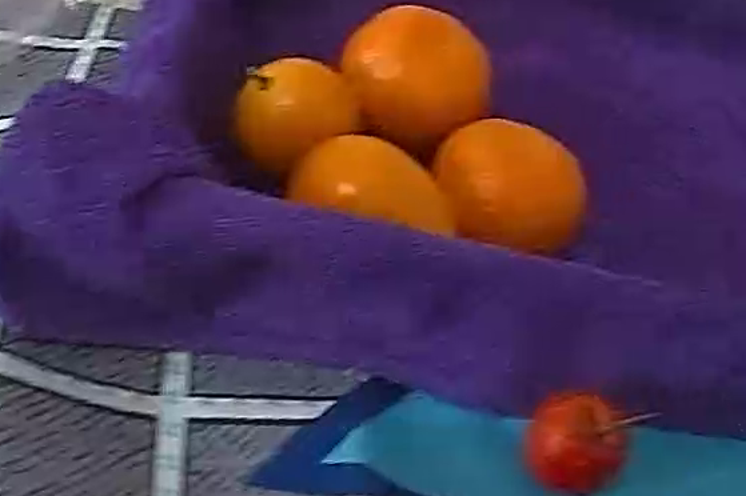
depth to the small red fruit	17 cm
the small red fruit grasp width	2 cm
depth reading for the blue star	18 cm
